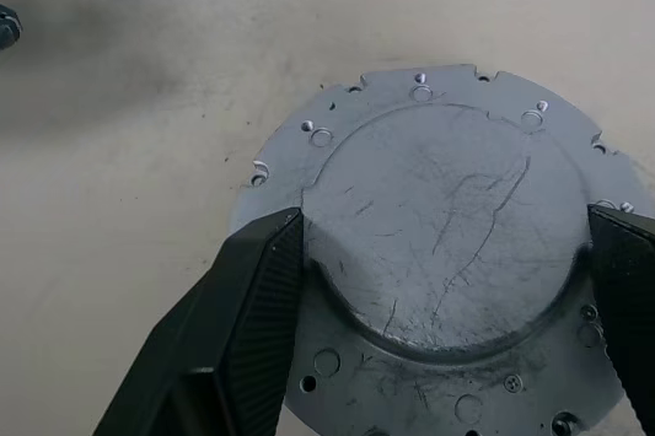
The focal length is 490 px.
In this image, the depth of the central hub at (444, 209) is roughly 10 centimeters.
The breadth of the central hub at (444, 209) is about 5 centimeters.
